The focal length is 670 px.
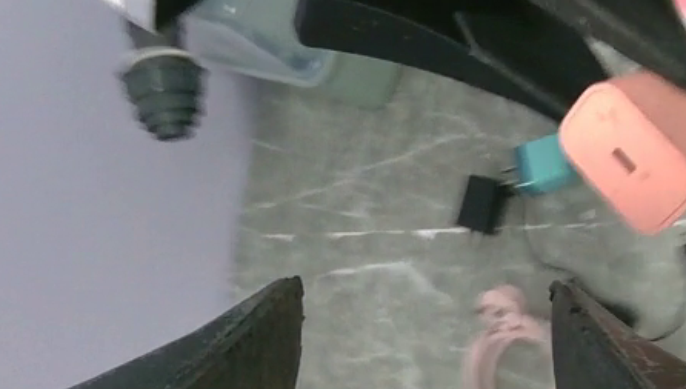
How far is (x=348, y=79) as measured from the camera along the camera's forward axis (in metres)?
0.67

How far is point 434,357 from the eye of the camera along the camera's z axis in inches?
23.44

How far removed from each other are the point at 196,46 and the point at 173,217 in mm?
208

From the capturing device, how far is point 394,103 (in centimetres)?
71.0

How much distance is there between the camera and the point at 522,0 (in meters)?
0.23

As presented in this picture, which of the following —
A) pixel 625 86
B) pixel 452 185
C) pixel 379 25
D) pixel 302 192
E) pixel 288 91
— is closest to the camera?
pixel 625 86

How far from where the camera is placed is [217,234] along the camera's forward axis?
0.82 metres

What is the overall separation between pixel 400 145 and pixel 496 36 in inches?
18.57

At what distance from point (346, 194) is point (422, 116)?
0.391 feet

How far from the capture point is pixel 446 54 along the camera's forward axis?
218 mm

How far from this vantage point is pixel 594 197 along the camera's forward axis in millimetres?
527

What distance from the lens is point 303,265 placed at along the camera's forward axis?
741 millimetres

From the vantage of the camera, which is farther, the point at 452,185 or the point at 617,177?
the point at 452,185

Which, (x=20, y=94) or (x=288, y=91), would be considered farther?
(x=288, y=91)

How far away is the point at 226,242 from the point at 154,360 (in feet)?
2.40

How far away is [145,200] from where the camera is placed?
752 mm

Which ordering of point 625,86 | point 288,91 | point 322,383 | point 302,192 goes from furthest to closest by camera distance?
point 288,91 > point 302,192 > point 322,383 > point 625,86

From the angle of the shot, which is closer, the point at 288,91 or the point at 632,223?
the point at 632,223

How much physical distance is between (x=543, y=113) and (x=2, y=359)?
59.5cm

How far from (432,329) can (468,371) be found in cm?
5.5

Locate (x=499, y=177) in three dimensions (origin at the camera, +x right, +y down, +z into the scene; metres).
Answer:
(0.144, -0.016, 0.596)

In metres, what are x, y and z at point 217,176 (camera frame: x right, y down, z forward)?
(-0.143, -0.021, 0.820)

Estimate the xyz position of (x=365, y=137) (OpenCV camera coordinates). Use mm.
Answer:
(27, -61, 726)
